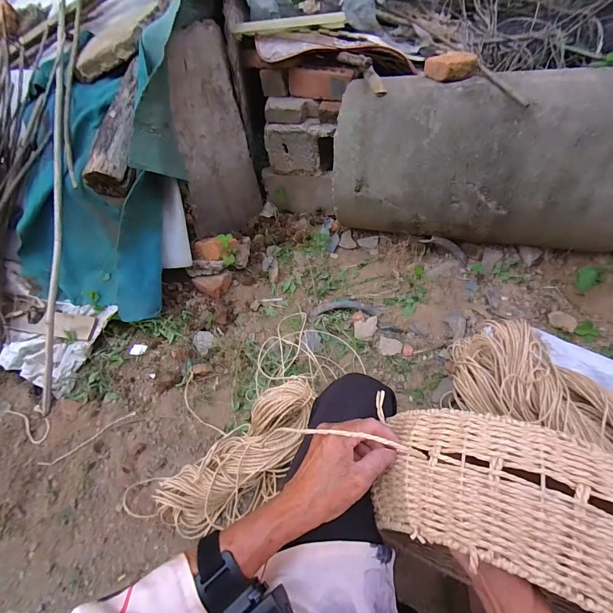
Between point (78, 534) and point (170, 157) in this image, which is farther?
point (170, 157)

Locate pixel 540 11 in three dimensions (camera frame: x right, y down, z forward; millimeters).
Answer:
(965, -1218, 1334)

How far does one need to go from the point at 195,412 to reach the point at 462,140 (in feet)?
3.567

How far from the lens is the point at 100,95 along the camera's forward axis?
1.158 metres

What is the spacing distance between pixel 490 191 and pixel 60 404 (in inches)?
57.86

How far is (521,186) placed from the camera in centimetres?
91.2

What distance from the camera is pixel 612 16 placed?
4.109ft

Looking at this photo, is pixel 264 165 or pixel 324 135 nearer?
pixel 324 135

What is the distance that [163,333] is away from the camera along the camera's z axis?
44.22 inches

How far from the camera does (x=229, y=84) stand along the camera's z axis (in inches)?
46.70

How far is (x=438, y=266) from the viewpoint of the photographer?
3.988ft

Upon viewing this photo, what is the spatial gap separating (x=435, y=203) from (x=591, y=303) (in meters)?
0.624

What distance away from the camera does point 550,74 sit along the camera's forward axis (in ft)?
2.945

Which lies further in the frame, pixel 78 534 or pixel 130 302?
pixel 130 302

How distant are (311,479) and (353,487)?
0.129 feet

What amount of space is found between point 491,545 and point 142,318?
1.103 meters

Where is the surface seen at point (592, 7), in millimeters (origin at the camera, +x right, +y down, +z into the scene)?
(1137, -1188, 1284)

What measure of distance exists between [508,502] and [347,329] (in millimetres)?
798

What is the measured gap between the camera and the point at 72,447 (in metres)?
0.951

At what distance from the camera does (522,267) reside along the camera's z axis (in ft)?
3.769

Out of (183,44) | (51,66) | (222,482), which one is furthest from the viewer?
(51,66)

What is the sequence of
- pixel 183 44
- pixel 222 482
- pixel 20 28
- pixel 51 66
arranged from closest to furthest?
1. pixel 222 482
2. pixel 183 44
3. pixel 51 66
4. pixel 20 28

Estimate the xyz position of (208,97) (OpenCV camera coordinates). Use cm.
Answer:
(-34.5, -73.5, 113.5)
